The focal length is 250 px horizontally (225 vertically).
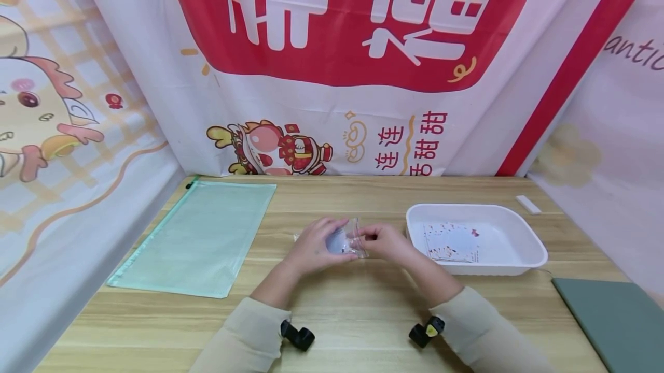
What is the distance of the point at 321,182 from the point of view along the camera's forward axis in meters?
0.716

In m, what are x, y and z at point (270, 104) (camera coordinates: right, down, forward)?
(-0.163, -0.221, 0.607)

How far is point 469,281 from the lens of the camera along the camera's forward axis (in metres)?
0.490

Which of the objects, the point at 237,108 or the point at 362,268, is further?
the point at 237,108

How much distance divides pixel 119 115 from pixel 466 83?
78.4 cm

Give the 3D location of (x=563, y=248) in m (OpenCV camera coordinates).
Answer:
(0.484, 0.148, 0.533)

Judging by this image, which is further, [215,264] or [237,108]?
[237,108]

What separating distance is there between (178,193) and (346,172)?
0.473 m

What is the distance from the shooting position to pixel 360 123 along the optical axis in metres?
0.656

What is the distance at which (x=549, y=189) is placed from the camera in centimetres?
66.7

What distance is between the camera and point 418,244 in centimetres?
54.8

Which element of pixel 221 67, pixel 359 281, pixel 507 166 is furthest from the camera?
pixel 507 166

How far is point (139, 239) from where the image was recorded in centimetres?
55.9

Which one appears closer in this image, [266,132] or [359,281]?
[359,281]

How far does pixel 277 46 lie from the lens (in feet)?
1.643

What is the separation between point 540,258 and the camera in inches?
18.01

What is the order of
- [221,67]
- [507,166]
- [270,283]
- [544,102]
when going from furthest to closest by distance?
[507,166] → [544,102] → [221,67] → [270,283]

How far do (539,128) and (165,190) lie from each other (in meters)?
1.009

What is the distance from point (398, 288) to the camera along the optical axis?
470 millimetres

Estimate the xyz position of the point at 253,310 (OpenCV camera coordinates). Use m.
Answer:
(-0.120, 0.200, 0.360)

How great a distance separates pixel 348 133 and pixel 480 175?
0.434m

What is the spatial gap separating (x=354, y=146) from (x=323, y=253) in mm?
381

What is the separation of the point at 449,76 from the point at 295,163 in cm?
46.6
